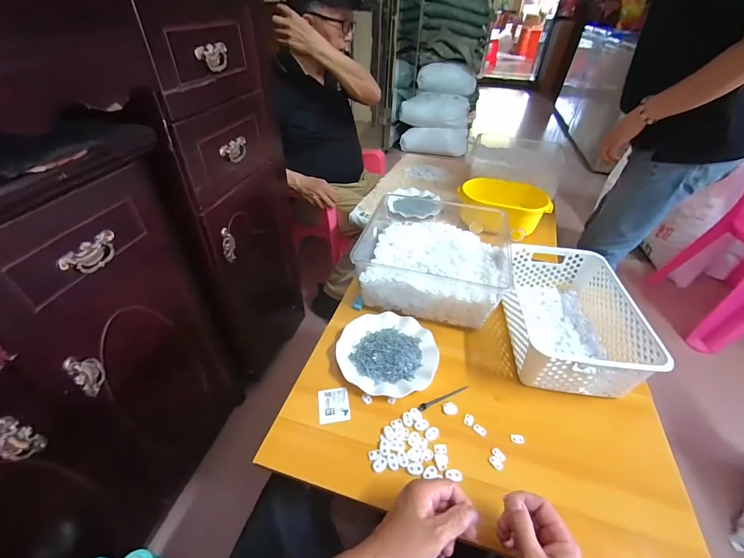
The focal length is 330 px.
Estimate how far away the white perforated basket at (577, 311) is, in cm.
65.3
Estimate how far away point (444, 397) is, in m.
0.566
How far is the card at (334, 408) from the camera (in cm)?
55.6
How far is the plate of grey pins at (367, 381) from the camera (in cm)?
62.5
